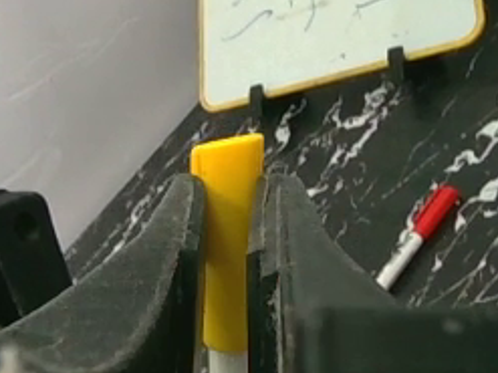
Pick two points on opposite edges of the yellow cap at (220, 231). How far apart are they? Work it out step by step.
Physical size ≈ 4.1 cm
Edges: (211, 348), (228, 137)
Apparent size = √((228 − 211)² + (348 − 137)²) = 212 px
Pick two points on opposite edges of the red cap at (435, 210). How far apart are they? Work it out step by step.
Physical size ≈ 4.0 cm
Edges: (417, 233), (454, 188)
Apparent size = √((454 − 417)² + (233 − 188)²) = 58 px
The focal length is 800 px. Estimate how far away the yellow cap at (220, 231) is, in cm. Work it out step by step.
Depth = focal length × physical size / apparent size = 800 × 4.1 / 212 = 15.5 cm
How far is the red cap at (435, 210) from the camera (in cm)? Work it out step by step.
Depth = focal length × physical size / apparent size = 800 × 4.0 / 58 = 55.2 cm
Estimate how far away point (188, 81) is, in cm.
89.6
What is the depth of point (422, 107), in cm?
63.4
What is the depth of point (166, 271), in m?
0.09
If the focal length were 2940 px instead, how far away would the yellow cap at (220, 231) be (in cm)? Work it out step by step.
Depth = focal length × physical size / apparent size = 2940 × 4.1 / 212 = 56.9 cm
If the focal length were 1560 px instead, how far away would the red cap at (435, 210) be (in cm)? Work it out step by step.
Depth = focal length × physical size / apparent size = 1560 × 4.0 / 58 = 107.6 cm
